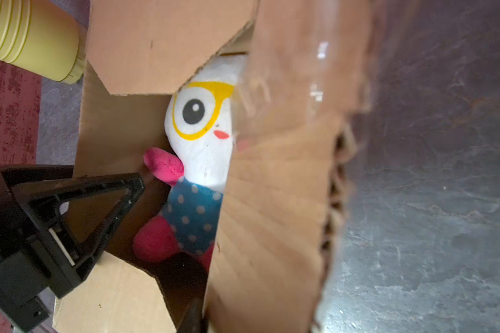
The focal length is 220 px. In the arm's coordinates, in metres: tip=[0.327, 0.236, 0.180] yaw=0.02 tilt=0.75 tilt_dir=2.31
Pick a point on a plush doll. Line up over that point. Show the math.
Plush doll: at (197, 122)
Going straight down, the gripper lands at: (297, 248)
Offset right in the image ≈ -0.054 m
Offset up in the image ≈ 0.107 m
Image right, in the arm's axes = (cos(yaw), sin(yaw)) = (cos(0.02), sin(0.02)) = (1.000, 0.020)
Image up, in the arm's axes = (-sin(yaw), cos(yaw)) = (-0.020, 1.000)
Move = offset right · image right + offset up · image up = -0.054 · (1.000, 0.020) + 0.107 · (-0.020, 1.000) = (-0.056, 0.106) m
Target = tip + move = (0.327, 0.236) + (-0.056, 0.106) = (0.271, 0.342) m
Length of the move = √((-0.056)² + 0.106²) = 0.120 m
Lined up to begin with (within 0.02 m)? 0.120 ≥ 0.02, so no
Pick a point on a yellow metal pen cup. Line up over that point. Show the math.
Yellow metal pen cup: at (31, 35)
Going straight down, the gripper lands at: (297, 248)
Offset right in the image ≈ -0.343 m
Offset up in the image ≈ 0.277 m
Image right, in the arm's axes = (cos(yaw), sin(yaw)) = (cos(0.02), sin(0.02)) = (1.000, 0.020)
Image up, in the arm's axes = (-sin(yaw), cos(yaw)) = (-0.020, 1.000)
Move = offset right · image right + offset up · image up = -0.343 · (1.000, 0.020) + 0.277 · (-0.020, 1.000) = (-0.349, 0.270) m
Target = tip + move = (0.327, 0.236) + (-0.349, 0.270) = (-0.022, 0.506) m
Length of the move = √((-0.349)² + 0.270²) = 0.441 m
Lined up to begin with (within 0.02 m)? 0.441 ≥ 0.02, so no
